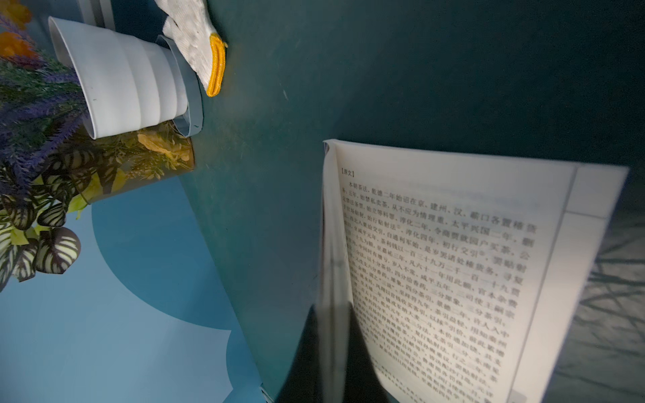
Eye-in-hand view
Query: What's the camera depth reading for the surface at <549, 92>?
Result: Approximately 8.1cm
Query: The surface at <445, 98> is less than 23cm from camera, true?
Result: Yes
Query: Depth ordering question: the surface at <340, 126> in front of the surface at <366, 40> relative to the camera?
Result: No
